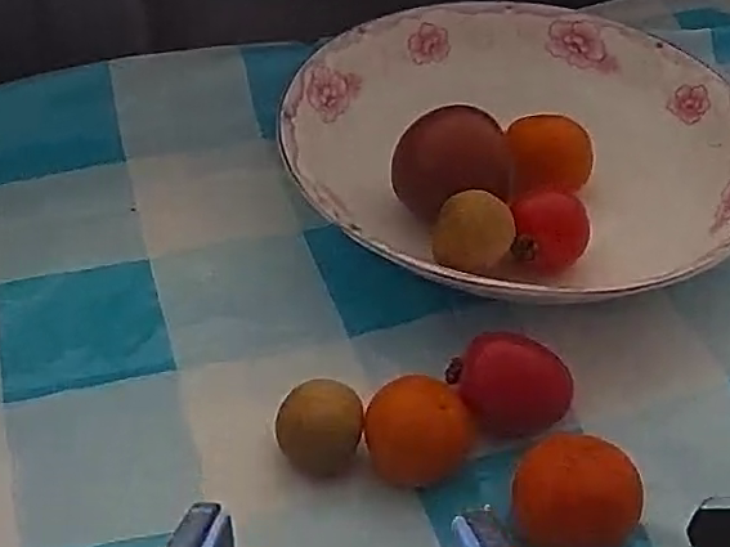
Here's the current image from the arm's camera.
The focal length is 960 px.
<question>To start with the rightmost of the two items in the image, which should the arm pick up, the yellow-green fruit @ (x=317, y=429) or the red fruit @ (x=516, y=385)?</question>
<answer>the red fruit</answer>
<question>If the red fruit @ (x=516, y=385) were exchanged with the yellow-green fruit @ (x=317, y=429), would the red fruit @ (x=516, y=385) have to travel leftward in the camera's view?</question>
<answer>yes</answer>
